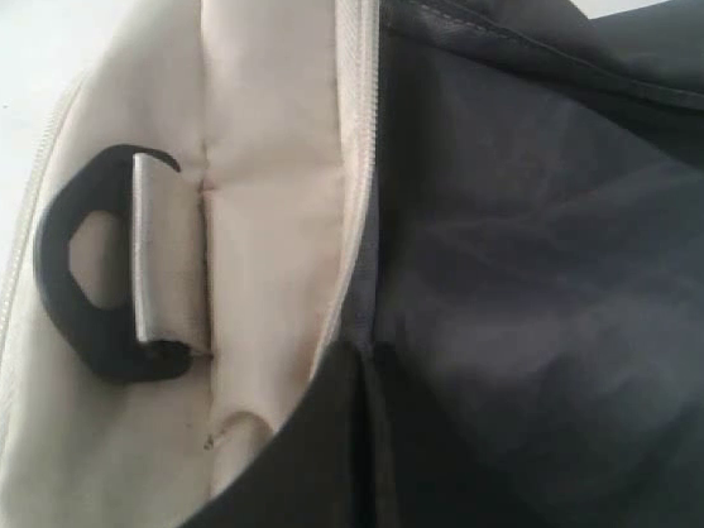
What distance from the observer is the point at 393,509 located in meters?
0.068

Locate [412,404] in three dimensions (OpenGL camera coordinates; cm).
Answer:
(0.9, -2.1, -9.3)

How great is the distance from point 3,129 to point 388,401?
1.424ft

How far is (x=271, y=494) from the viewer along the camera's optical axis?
71 mm

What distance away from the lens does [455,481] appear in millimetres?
74

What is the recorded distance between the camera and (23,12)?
567mm

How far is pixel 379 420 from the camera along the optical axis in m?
0.089

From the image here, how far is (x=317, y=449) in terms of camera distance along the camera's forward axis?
0.081m

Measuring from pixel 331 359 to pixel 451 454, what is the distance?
32mm

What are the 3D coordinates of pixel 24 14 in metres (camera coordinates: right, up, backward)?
(-0.300, 0.229, -0.562)

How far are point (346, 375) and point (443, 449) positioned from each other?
0.024 meters

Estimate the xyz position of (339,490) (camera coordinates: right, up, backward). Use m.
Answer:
(-0.001, -0.026, -0.073)

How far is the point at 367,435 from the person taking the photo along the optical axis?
0.309 feet

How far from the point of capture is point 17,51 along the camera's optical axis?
513 millimetres

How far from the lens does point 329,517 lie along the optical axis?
0.067 m
